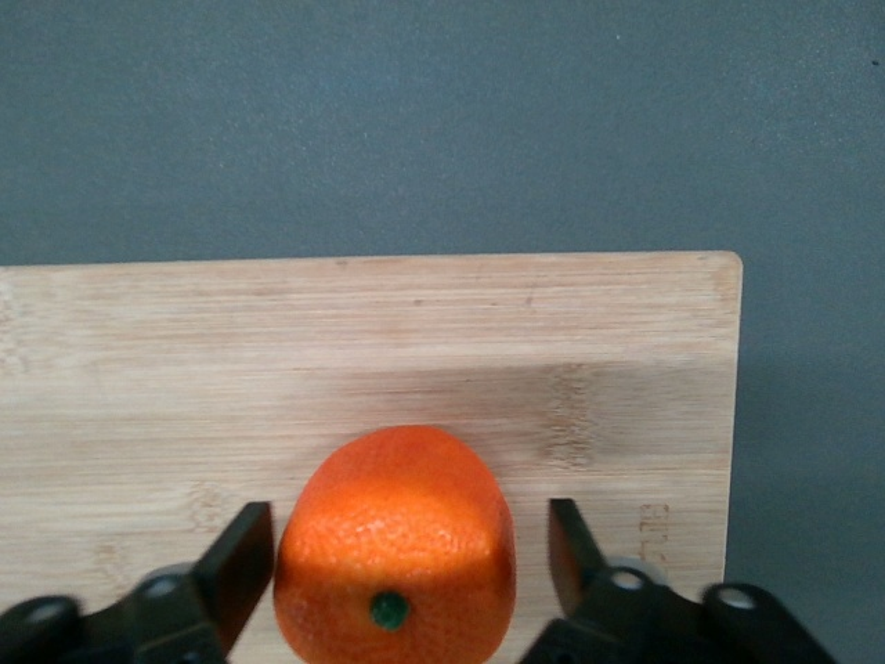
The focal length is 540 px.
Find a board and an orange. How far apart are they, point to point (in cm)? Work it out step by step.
Board: pixel (414, 346), depth ≈ 17.3 cm
Orange: pixel (394, 554), depth ≈ 12.3 cm
Offset across the image ≈ 4.7 cm
Depth offset = 17.3 − 12.3 = 5.0 cm
Distance = √(offset across the image² + depth offset²) = √(4.7² + 5.0²) = 6.9 cm
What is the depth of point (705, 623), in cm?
10.0
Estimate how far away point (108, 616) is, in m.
0.107
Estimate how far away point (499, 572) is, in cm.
13.2
